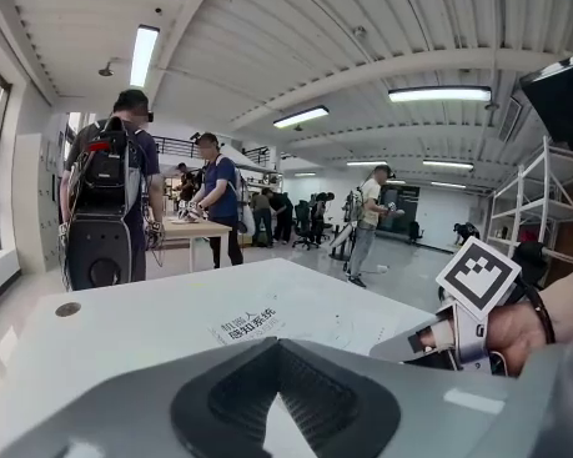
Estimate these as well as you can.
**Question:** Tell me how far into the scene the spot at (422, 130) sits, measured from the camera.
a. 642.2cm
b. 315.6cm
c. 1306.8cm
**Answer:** b.

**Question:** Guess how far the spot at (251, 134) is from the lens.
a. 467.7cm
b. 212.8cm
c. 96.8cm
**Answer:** a.

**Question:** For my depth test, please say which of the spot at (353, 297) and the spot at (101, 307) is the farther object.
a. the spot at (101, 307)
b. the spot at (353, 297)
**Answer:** b.

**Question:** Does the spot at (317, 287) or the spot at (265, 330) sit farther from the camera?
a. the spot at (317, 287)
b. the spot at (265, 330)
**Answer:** a.

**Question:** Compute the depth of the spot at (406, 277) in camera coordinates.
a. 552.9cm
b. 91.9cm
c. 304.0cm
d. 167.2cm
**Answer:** c.

